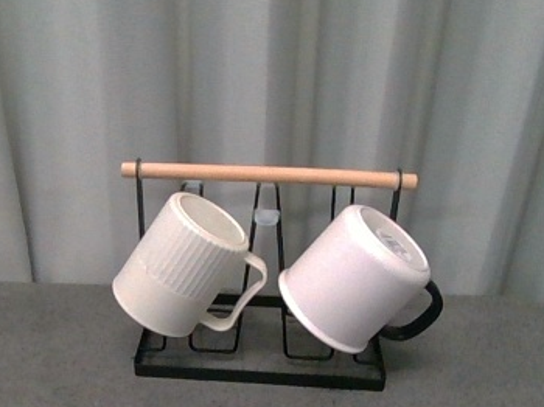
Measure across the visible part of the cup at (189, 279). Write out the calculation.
True size ≈ 11.5 cm
Edge pixels: (154, 331), (232, 218)
Size in pixels = sqrt((232 - 154)^2 + (331 - 218)^2) = 137 px
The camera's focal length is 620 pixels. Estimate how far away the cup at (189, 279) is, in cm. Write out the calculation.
Depth = focal length * true size / size in pixels = 620 * 11.5 / 137 = 52.0 cm
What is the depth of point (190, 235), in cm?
47.1
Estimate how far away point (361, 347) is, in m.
0.501
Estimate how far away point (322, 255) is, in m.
0.481
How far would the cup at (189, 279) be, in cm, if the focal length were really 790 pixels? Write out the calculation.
Depth = focal length * true size / size in pixels = 790 * 11.5 / 137 = 66.3 cm
